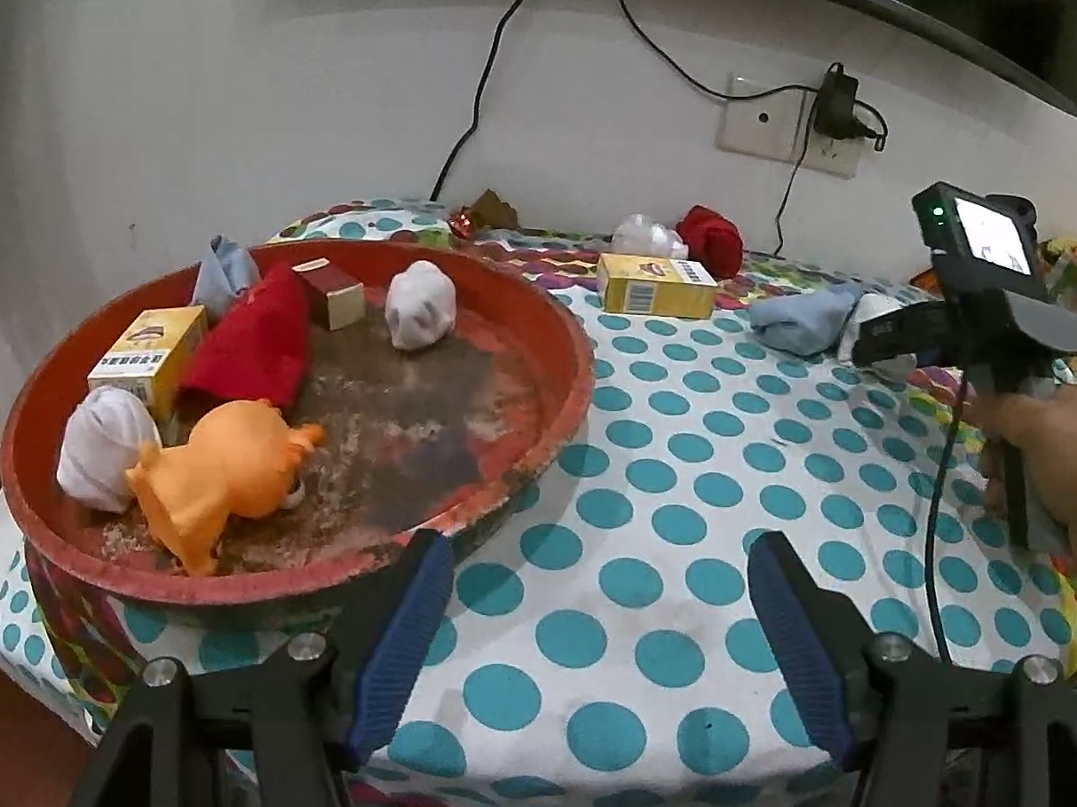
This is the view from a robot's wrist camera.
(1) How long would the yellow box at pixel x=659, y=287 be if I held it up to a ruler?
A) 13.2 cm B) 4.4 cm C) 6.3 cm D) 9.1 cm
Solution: D)
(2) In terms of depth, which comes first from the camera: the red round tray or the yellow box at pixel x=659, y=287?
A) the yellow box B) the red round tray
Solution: B)
